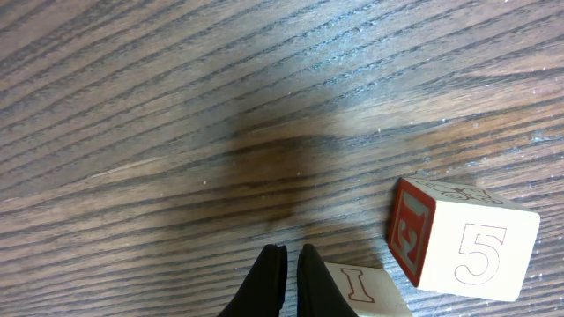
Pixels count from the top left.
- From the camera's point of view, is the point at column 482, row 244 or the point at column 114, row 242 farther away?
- the point at column 114, row 242
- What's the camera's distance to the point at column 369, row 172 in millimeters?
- 112 mm
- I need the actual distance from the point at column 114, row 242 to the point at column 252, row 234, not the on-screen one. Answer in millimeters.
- 60 mm
